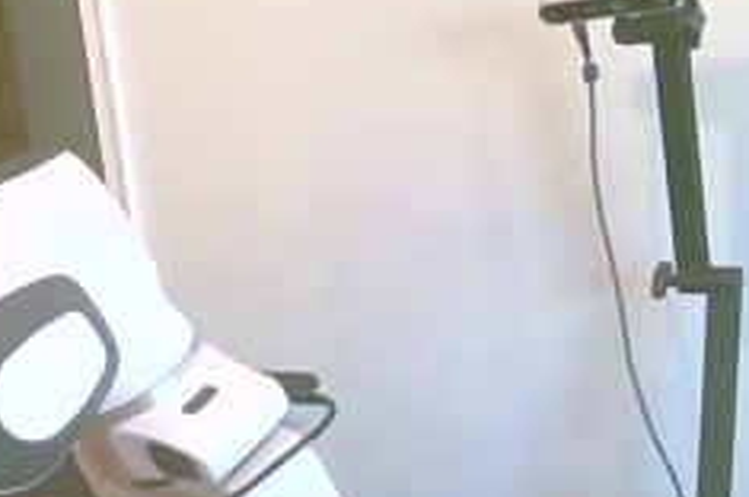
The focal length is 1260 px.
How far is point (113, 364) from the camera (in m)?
0.609
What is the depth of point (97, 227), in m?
0.624
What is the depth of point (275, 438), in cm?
64.6
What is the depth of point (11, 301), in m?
0.583
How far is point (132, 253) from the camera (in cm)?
64.0
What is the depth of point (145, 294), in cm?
64.3
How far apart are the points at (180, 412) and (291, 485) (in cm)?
6.8
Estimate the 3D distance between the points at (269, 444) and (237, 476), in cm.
2.5
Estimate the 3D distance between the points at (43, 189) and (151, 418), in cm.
13.0
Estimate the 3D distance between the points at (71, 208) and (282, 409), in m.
0.147
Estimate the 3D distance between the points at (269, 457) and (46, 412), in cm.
12.3
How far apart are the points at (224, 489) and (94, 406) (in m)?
0.083
